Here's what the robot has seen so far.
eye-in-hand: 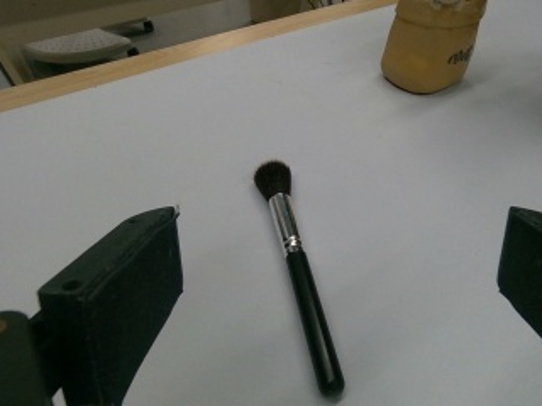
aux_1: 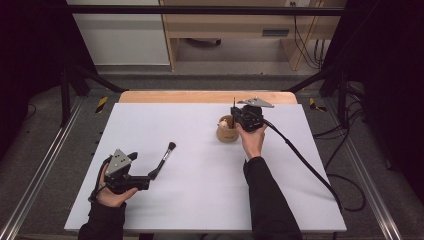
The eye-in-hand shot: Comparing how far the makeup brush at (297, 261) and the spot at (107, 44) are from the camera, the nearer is the makeup brush at (297, 261).
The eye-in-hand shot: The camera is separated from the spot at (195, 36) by 1942 millimetres.
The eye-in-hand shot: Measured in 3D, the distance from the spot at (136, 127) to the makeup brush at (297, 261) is 197 millimetres.
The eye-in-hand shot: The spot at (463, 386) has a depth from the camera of 157 millimetres.
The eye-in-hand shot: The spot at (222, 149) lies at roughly 289 millimetres from the camera.
